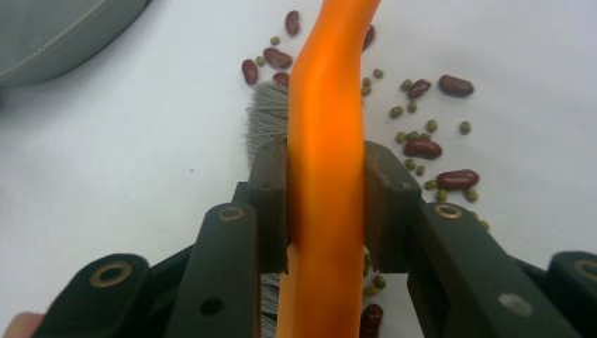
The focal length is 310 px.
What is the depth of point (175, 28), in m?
0.20
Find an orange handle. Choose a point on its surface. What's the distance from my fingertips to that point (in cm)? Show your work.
Where the fingertips would meet: pixel (322, 186), depth ≈ 11.2 cm
Orange handle: pixel (321, 282), depth ≈ 8.3 cm
Forward = object depth - fingertip depth = 8.3 - 11.2 = -2.9 cm
Right of the fingertips ≈ -0.2 cm
Down from the fingertips ≈ 2.4 cm
Straight-line distance = sqrt(forward^2 + right^2 + down^2) = sqrt((-2.9)^2 + (-0.2)^2 + 2.4^2) = 3.8 cm
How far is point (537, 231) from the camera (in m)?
0.12
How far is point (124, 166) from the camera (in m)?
0.18
